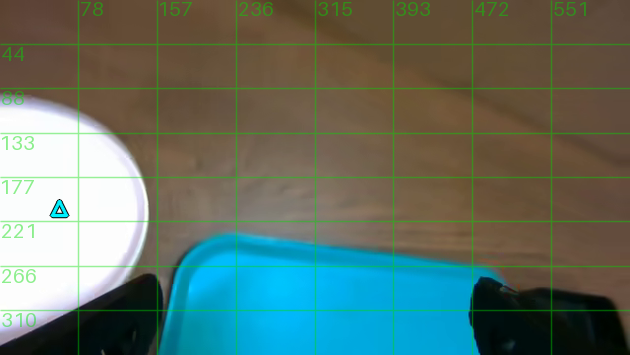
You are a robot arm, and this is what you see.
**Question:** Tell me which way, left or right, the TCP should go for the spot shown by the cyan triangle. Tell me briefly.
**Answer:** My answer: left.

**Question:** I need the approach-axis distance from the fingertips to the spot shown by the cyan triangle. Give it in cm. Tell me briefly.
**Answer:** Approximately 15.4cm.

